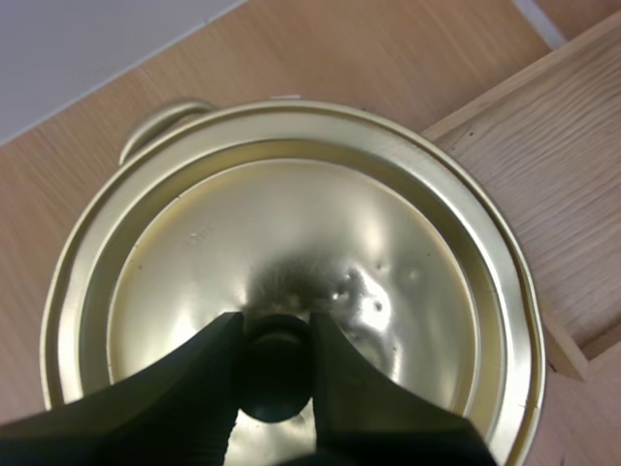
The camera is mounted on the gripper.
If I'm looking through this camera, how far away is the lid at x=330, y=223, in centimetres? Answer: 14.0 centimeters from the camera.
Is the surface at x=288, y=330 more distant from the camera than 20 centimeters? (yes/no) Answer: No
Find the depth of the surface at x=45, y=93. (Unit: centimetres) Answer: 24.2 centimeters or so.
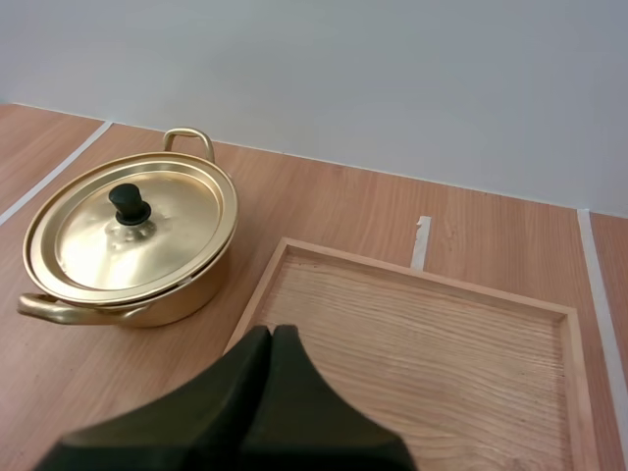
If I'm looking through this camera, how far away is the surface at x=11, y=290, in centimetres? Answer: 35.8 centimeters from the camera.
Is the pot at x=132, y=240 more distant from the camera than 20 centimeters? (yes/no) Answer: Yes
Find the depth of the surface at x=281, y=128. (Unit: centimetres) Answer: 46.0 centimeters or so.
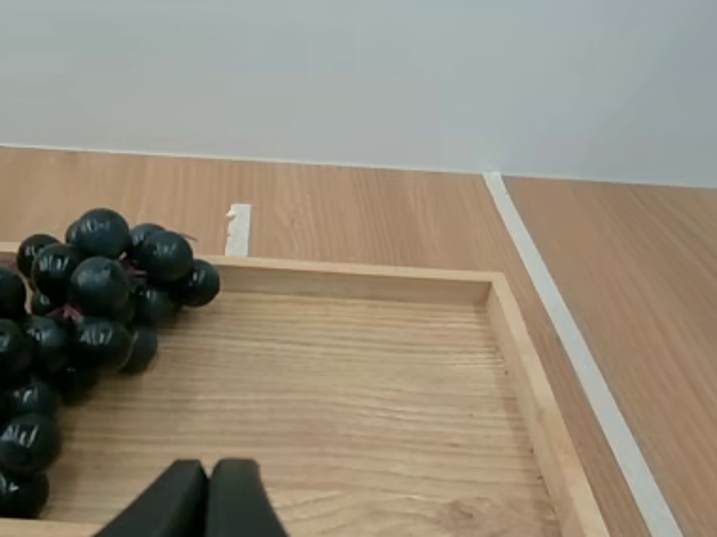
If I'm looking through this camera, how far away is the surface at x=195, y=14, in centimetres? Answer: 42.8 centimeters from the camera.
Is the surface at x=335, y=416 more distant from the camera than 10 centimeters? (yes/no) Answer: Yes
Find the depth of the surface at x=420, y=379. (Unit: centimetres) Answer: 31.4 centimeters or so.
